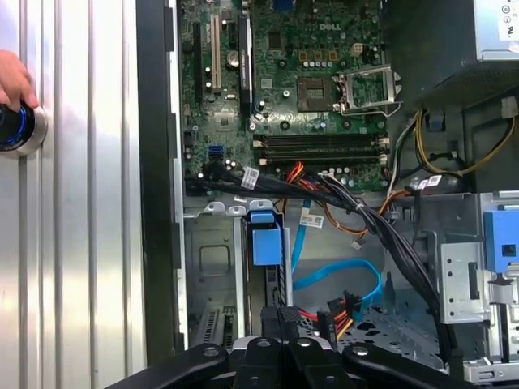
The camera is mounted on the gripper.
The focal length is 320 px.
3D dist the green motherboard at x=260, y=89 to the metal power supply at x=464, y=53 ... 21cm
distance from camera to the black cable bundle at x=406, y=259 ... 28cm
